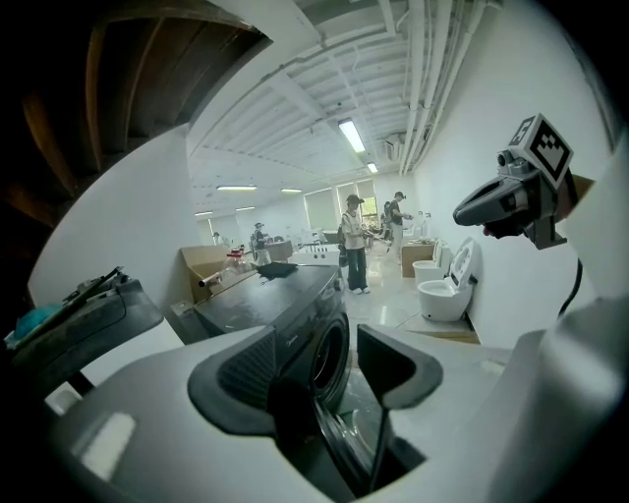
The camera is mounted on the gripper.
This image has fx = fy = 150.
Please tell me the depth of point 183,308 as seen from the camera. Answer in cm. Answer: 86.9 cm
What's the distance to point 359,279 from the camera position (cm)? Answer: 237.6 cm
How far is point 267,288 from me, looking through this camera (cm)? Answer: 66.1 cm
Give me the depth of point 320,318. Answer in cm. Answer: 53.1 cm
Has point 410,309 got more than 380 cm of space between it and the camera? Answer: nope
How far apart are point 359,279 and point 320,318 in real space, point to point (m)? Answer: 1.981 m
